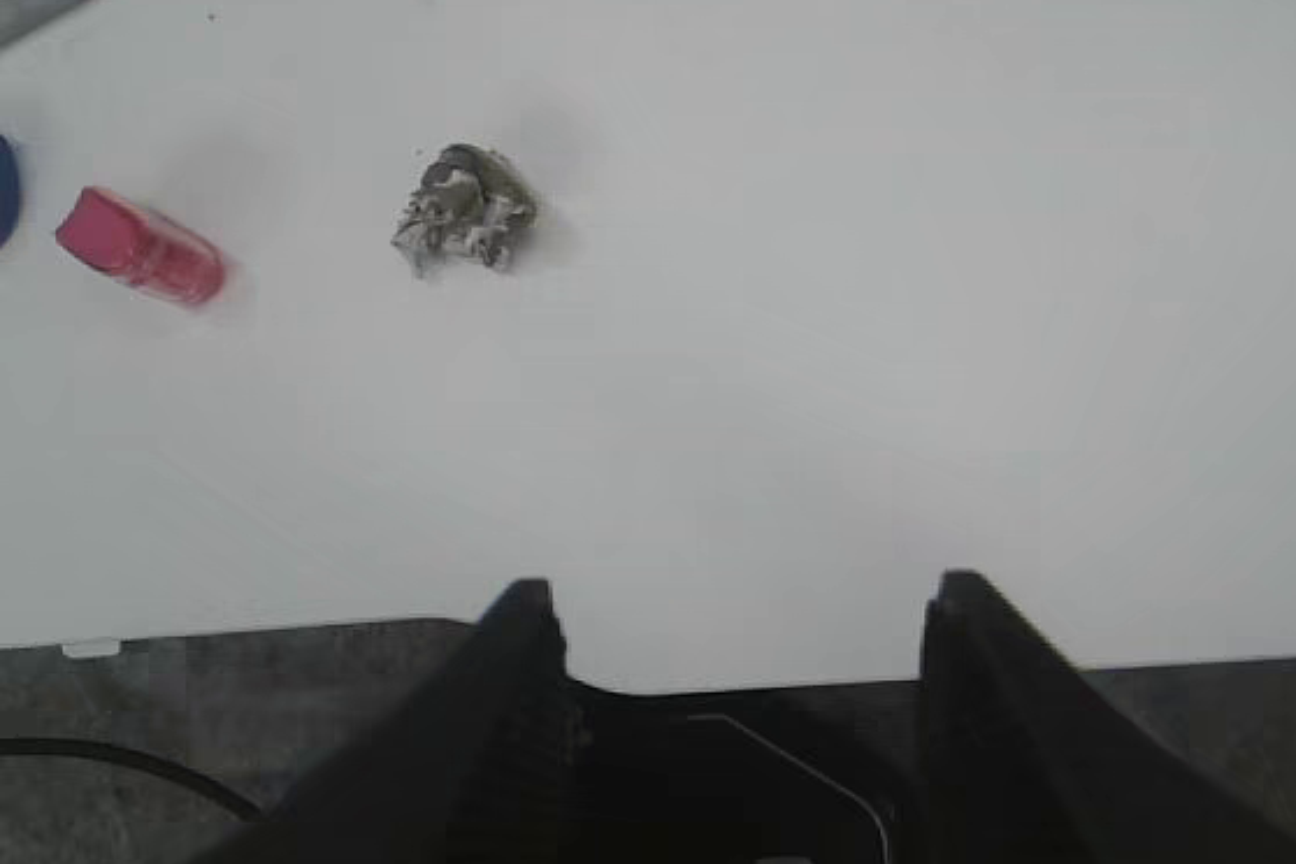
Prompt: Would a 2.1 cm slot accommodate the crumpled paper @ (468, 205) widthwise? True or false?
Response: False

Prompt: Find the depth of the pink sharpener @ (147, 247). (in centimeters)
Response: ~31.4 cm

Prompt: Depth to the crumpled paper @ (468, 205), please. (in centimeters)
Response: ~31.0 cm

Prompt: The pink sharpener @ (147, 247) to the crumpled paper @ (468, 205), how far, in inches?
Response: ~3.5 in

